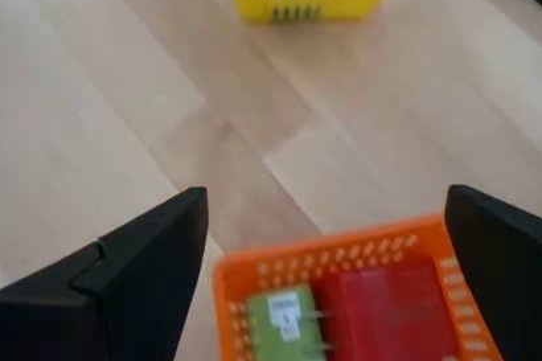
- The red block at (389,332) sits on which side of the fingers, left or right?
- Hmm, right.
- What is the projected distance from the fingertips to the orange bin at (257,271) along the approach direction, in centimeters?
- 5.5 centimeters ahead.
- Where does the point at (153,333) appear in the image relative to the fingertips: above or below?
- In the image, the point at (153,333) is below the fingertips.
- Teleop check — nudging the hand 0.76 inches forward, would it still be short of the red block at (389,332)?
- Yes.
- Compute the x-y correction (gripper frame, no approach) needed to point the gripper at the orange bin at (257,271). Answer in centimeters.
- Move 2.6 centimeters to the left and 6.5 centimeters down.
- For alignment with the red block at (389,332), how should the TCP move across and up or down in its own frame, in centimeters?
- The in-plane displacement from the gripper axis to the red block at (389,332) amounts to 3.1 centimeters to the right and 8.8 centimeters down.
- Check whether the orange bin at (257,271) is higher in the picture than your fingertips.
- No.
